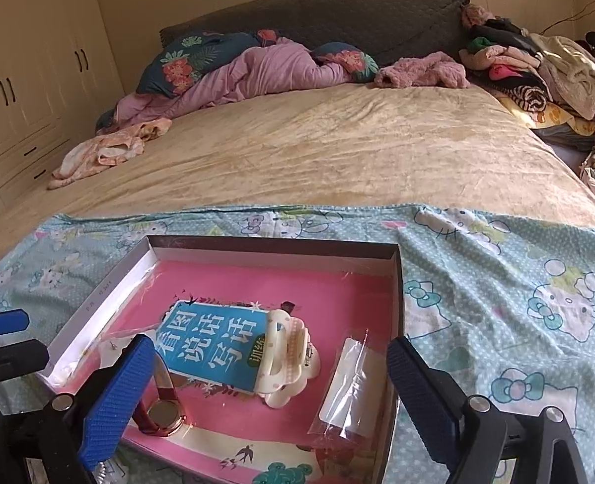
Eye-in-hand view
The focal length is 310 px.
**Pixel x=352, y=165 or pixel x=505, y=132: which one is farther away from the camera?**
Pixel x=505, y=132 sits farther back.

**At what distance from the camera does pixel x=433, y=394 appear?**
Depth: 3.0 in.

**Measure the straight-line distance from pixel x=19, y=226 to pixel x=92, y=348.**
Approximately 30.2 in.

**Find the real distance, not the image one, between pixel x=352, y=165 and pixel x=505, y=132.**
Best guess: 18.6 in.

